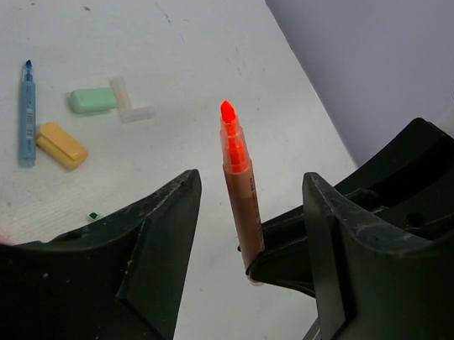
Euclidean distance to the thin blue pen located at column 28, row 107 from fingertips ... 256 millimeters
jaw tip to the yellow eraser block located at column 55, row 142 distance ... 230 millimeters
